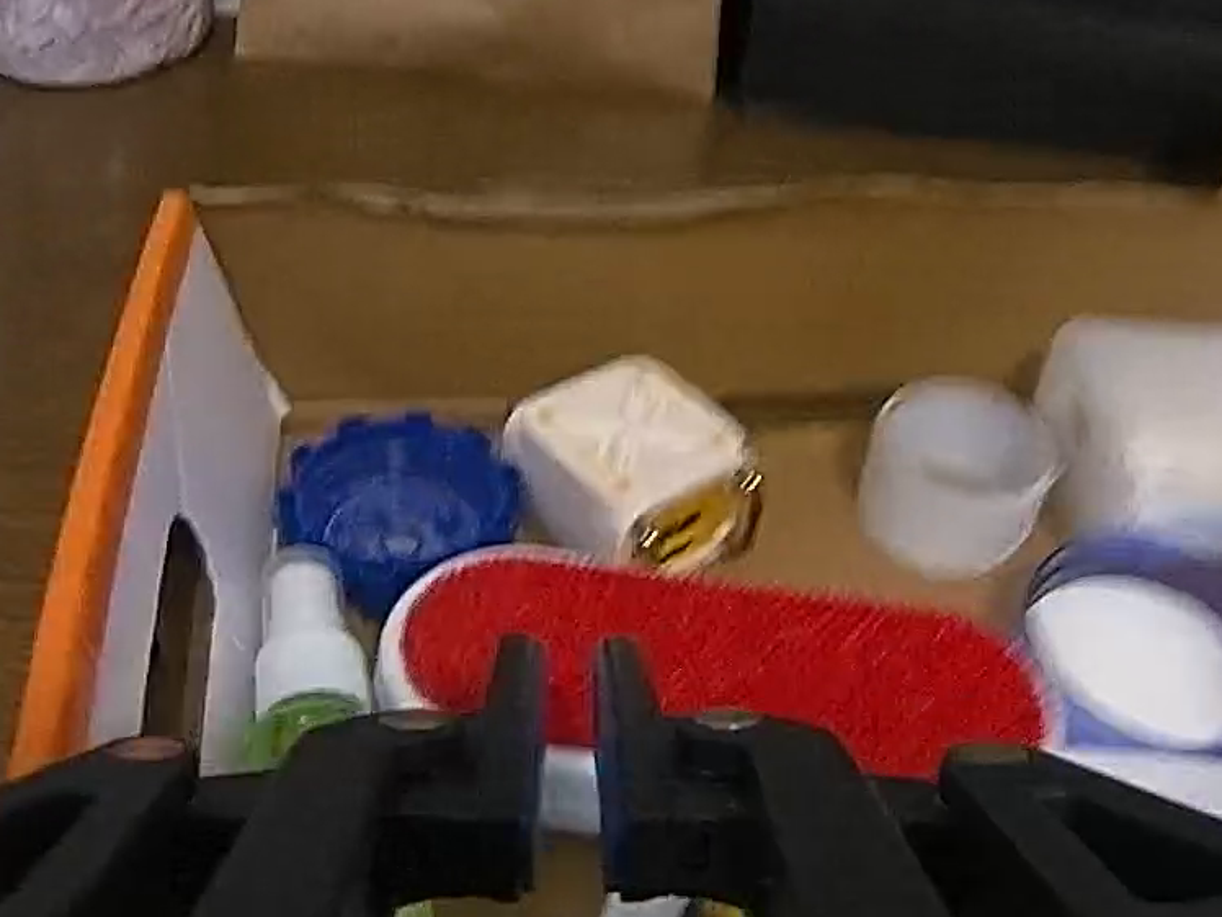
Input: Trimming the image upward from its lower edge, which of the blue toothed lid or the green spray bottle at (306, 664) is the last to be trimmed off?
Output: the blue toothed lid
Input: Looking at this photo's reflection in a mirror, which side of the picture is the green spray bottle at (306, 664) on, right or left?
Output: right
